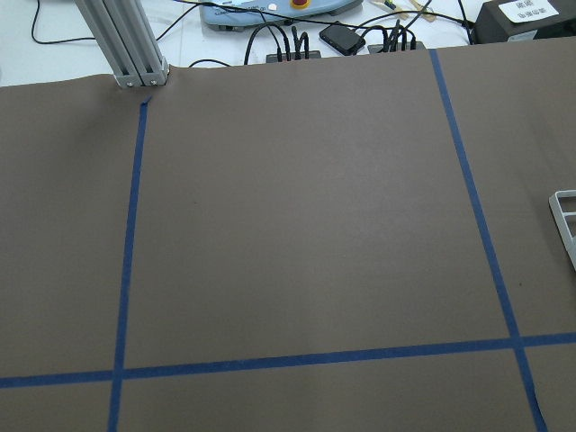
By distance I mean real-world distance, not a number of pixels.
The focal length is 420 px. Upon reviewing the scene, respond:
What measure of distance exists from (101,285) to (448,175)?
0.416m

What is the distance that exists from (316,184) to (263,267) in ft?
0.395

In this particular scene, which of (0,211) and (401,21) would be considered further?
(401,21)

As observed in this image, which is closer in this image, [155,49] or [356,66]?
[155,49]

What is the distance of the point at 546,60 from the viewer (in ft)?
1.844

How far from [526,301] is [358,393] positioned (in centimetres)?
19.6

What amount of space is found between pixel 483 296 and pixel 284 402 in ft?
0.746

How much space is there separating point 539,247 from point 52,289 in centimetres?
53.2

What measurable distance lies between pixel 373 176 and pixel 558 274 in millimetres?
219

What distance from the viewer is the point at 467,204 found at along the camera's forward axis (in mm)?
475

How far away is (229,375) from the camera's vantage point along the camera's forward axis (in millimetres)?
407

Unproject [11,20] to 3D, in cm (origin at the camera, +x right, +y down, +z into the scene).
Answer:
(-55.3, -38.7, 82.2)

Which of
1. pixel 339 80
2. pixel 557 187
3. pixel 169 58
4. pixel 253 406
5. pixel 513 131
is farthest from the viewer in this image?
pixel 169 58

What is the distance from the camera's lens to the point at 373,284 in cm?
44.0

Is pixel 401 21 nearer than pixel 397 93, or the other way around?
pixel 397 93

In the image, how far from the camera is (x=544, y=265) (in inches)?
17.30

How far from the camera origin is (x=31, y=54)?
0.774m

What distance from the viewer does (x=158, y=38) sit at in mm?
772

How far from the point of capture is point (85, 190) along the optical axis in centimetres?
51.0

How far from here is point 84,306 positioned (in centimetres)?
44.6

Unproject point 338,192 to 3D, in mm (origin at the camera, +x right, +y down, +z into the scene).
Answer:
(59, -26, 491)

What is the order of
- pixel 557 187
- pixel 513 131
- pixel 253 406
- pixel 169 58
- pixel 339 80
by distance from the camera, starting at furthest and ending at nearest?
pixel 169 58 → pixel 339 80 → pixel 513 131 → pixel 557 187 → pixel 253 406

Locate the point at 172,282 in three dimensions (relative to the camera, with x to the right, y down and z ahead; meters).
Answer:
(-0.127, 0.074, 0.453)
